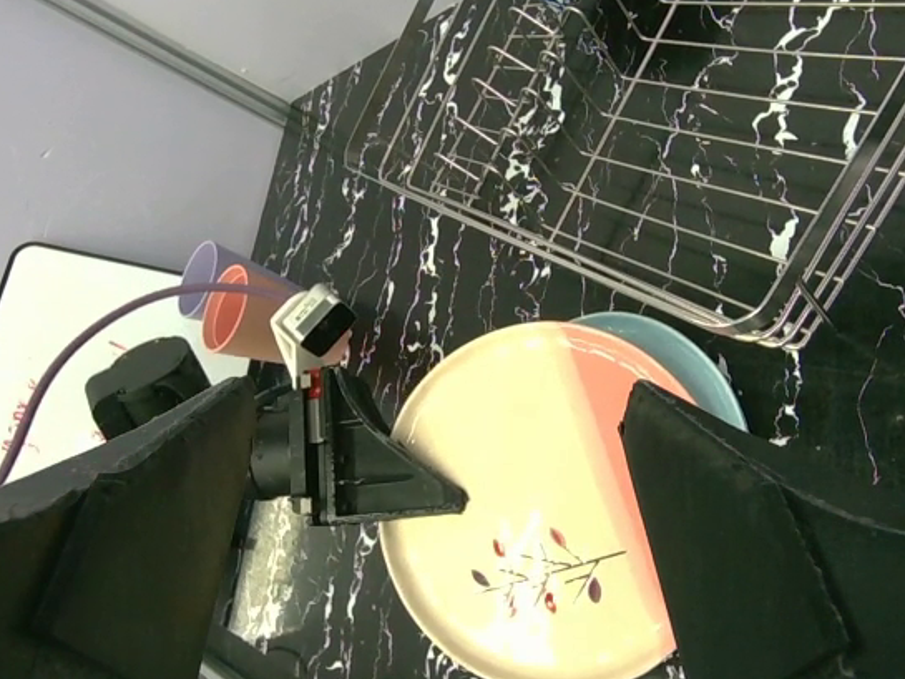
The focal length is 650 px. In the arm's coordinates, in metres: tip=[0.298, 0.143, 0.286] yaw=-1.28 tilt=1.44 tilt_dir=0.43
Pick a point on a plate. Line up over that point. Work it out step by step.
Plate: pixel (530, 585)
Going straight down, the gripper lands at: (841, 534)
Offset right in the picture ~ -0.159 m
Offset up in the picture ~ -0.012 m
Picture right, in the arm's axes = (cos(yaw), sin(yaw)) = (cos(-1.28), sin(-1.28)) = (0.287, -0.958)
Picture up, in the arm's axes = (-sin(yaw), cos(yaw)) = (0.958, 0.287)
Move = offset right * picture right + offset up * picture up = -0.159 * (0.287, -0.958) + (-0.012) * (0.958, 0.287) = (-0.057, 0.149) m
New position = tip + move = (0.298, 0.143) + (-0.057, 0.149) = (0.241, 0.292) m
Length of the move = sqrt((-0.057)**2 + 0.149**2) = 0.160 m
Lined up before moving (within 0.02 m)? 0.160 >= 0.02, so no
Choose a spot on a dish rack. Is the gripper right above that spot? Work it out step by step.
Dish rack: pixel (701, 136)
Going straight down, the gripper lands at: (841, 534)
Offset right in the picture ~ -0.011 m
Offset up in the picture ~ 0.258 m
Picture right, in the arm's axes = (cos(yaw), sin(yaw)) = (cos(-1.28), sin(-1.28)) = (0.287, -0.958)
Picture up, in the arm's axes = (-sin(yaw), cos(yaw)) = (0.958, 0.287)
Move = offset right * picture right + offset up * picture up = -0.011 * (0.287, -0.958) + 0.258 * (0.958, 0.287) = (0.244, 0.085) m
New position = tip + move = (0.298, 0.143) + (0.244, 0.085) = (0.542, 0.228) m
Length of the move = sqrt(0.244**2 + 0.085**2) = 0.258 m
Lined up (within 0.02 m)? 0.258 >= 0.02, so no
